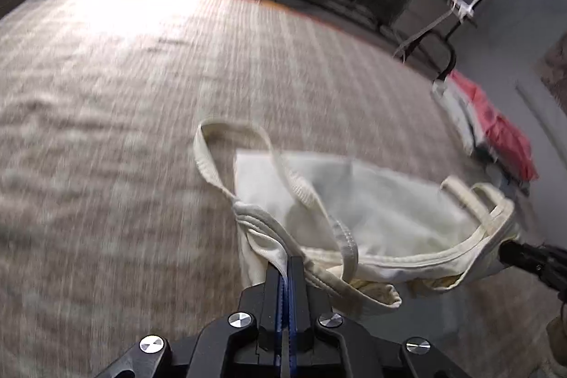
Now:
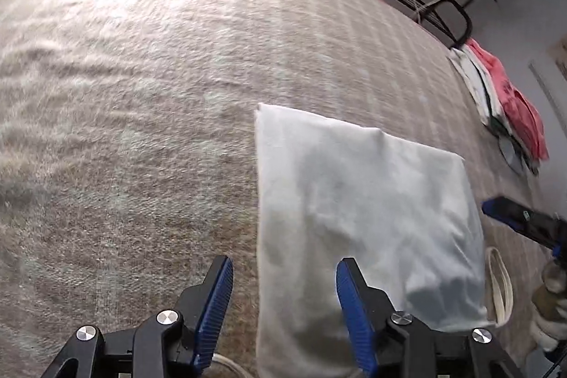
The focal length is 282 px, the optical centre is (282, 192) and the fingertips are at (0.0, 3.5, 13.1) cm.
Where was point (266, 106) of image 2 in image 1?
[245, 158]
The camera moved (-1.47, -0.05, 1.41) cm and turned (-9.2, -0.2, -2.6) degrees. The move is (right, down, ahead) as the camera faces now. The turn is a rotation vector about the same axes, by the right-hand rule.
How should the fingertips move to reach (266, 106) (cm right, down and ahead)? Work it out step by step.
Same point in image 1: (245, 158)
Lens distortion: small
Corrected for the turn = (245, 158) rotated by (9.2, 0.2, 2.6) degrees = (247, 109)
Disparity in x = 247 − 266 = -19 px
Pixels from centre = 247 − 282 = -35 px
Depth = (focal length × move right − pixels from centre × move ahead) / disparity = (282 × (-1.47) − (-35) × 1.41) / (-19) = (-414.54 − (-49.35)) / (-19) = -365.19 / (-19) = 19.2 cm
Right of the camera ≈ -1.2 cm
Down from the camera ≈ -6.1 cm
From the fingertips = (right, down, depth) − fingertips = (-1.2, -6.1, 19.2) − (0.0, 3.5, 13.1) = (-1.2, -9.6, 6.1) cm
Between the fingers? no
